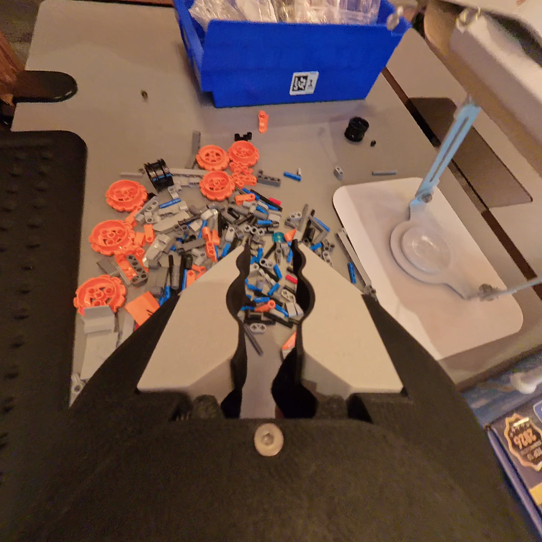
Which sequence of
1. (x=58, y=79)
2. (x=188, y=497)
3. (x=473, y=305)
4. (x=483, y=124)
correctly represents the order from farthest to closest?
(x=483, y=124), (x=58, y=79), (x=473, y=305), (x=188, y=497)

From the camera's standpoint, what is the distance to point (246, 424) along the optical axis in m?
0.052

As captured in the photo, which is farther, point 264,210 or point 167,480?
point 264,210

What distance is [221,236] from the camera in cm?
27.0

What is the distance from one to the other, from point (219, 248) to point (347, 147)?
0.256 m

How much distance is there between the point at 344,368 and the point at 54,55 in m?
0.564

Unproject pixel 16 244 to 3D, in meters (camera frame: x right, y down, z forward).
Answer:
(-0.224, -0.023, 0.218)

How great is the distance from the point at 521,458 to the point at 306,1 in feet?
1.708

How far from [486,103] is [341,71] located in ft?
0.889

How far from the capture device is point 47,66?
349 mm

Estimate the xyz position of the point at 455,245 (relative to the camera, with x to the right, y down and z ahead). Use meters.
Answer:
(0.232, -0.031, 0.308)

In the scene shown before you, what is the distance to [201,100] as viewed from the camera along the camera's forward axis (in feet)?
1.202

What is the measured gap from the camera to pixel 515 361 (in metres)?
0.259

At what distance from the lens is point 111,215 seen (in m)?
0.265

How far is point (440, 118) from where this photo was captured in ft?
1.431

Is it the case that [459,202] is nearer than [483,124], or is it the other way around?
[459,202]

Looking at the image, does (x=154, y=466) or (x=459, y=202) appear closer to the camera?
(x=154, y=466)

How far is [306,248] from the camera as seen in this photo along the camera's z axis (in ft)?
0.410

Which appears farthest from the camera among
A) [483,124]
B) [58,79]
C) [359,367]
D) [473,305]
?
[483,124]

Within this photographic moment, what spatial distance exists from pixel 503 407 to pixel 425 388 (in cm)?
19.7

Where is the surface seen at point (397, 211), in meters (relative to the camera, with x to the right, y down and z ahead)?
(0.166, -0.078, 0.322)

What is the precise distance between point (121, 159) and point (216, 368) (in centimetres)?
32.7

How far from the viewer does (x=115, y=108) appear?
13.13 inches
